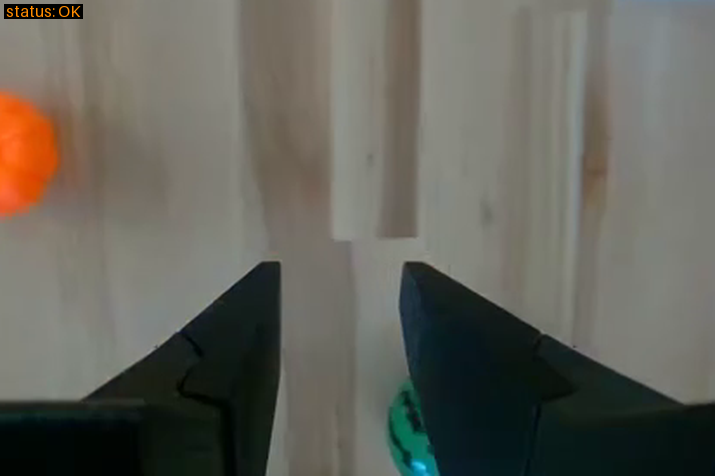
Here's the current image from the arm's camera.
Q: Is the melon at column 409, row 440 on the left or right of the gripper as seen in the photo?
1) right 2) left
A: 1)
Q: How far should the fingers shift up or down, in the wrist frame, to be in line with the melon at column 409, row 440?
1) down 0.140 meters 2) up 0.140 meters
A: 1)
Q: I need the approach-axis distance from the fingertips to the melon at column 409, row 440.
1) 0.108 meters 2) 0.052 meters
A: 1)
